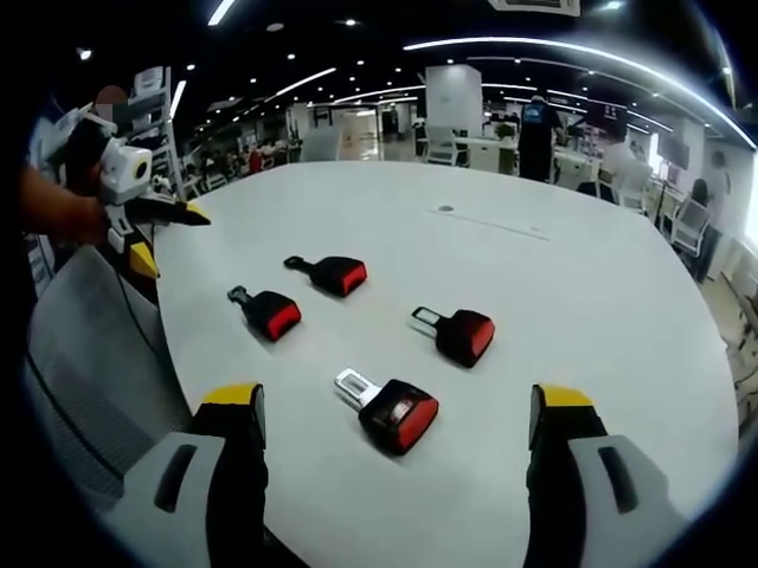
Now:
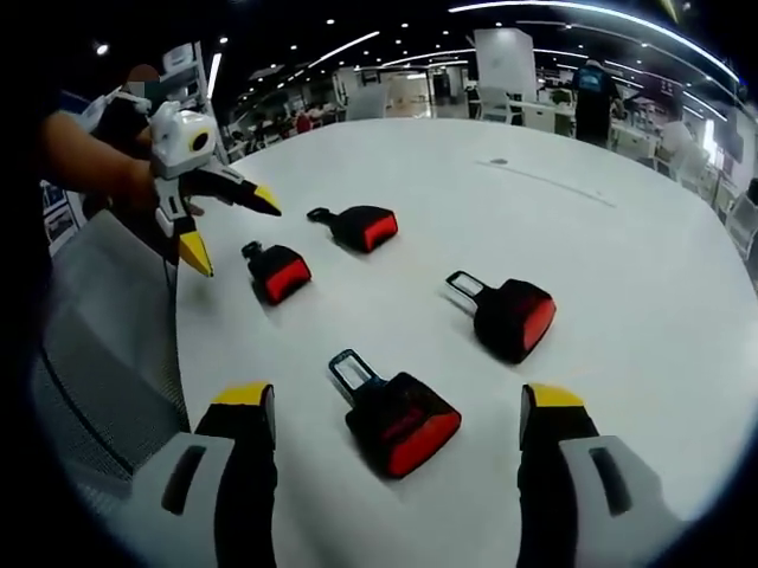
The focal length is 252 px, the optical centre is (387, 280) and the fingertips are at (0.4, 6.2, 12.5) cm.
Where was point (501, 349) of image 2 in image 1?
[458, 359]
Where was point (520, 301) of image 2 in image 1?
[468, 324]
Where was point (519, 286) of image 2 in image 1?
[466, 314]
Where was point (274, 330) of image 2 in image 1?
[277, 363]
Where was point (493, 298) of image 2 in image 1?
[447, 324]
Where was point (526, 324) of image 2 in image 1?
[473, 340]
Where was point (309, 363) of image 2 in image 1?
[315, 384]
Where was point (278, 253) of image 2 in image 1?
[270, 299]
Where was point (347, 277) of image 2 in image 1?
[330, 317]
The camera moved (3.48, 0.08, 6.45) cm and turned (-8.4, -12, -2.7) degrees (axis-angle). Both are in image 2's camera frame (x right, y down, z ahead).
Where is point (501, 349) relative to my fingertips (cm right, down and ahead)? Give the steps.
Match in image 1: (458, 359)
Lens distortion: small
Without the rotation = (458, 359) rotated by (8.4, 12, 2.7) degrees = (512, 329)
Parallax in y = 329 - 349 = -20 px
Pixels from centre = 329 - 280 = 49 px
Depth = (focal length × move down - pixels from centre × move ahead) / parallax = (252 × 0.08 - 49 × 6.45) / (-20) = (20.16 - 316.05) / (-20) = -295.89 / (-20) = 14.8 cm
Right of the camera ≈ 7.5 cm
Down from the camera ≈ 4.6 cm
From the fingertips = (right, down, depth) - fingertips = (7.5, 4.6, 14.8) - (0.4, 6.2, 12.5) = (7.1, -1.6, 2.3) cm
Would closing now pinch that exact spot? no
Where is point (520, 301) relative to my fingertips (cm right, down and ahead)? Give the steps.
Match in image 1: (468, 324)
Lens distortion: small
Without the rotation = (468, 324) rotated by (8.4, 12, 2.7) degrees = (528, 294)
Parallax in x = 528 - 520 = 8 px, too small to triangulate
Depth by eye ≈ 15.6 cm
Right of the camera ≈ 9.2 cm
Down from the camera ≈ 1.5 cm
From the fingertips = (right, down, depth) - fingertips = (9.2, 1.5, 15.6) - (0.4, 6.2, 12.5) = (8.8, -4.7, 3.1) cm
Would closing now pinch that exact spot? no
